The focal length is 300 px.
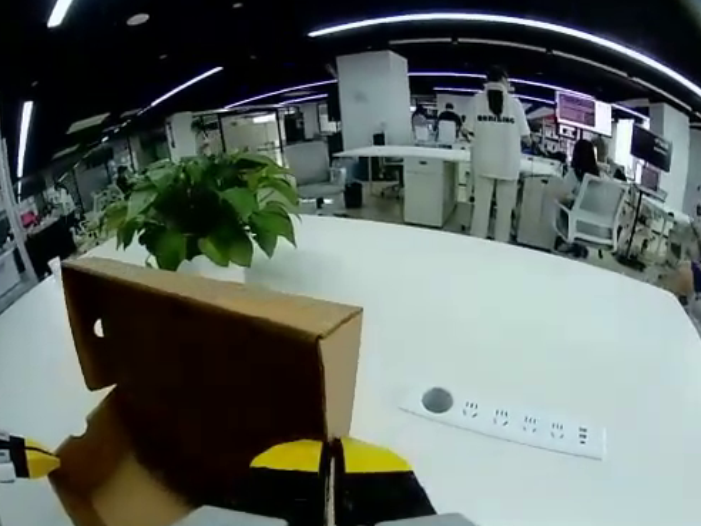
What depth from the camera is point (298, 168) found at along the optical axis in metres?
3.43

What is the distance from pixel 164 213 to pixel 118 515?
44.6 cm

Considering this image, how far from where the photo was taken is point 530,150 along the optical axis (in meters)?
4.14

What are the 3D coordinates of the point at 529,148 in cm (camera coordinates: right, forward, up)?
(296.8, 411.7, 196.9)

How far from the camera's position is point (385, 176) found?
435.0 cm

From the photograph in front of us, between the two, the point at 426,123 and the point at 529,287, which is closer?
the point at 529,287

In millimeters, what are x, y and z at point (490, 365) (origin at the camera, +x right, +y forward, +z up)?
(207, 385, -143)

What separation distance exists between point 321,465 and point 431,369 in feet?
1.12

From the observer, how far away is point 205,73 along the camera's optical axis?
4.12 metres

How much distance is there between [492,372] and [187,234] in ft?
1.66

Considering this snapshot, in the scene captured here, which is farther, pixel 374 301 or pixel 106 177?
pixel 106 177

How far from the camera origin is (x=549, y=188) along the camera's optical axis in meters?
2.25

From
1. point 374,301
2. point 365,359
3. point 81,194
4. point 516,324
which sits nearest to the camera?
point 365,359

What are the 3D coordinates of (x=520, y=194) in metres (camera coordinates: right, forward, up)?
(1.599, 2.463, 0.680)

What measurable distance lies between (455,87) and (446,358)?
6592mm

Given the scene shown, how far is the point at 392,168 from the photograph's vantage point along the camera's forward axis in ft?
13.89

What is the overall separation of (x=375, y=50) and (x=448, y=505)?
596.5cm

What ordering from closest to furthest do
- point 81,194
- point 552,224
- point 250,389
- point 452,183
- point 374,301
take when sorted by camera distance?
point 250,389 → point 374,301 → point 552,224 → point 452,183 → point 81,194

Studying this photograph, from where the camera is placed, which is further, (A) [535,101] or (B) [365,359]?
(A) [535,101]

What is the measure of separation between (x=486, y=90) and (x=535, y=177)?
0.90m

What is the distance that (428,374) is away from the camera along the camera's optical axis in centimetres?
38.2

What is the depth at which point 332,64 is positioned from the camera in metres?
4.90

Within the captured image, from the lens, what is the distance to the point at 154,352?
0.19 meters
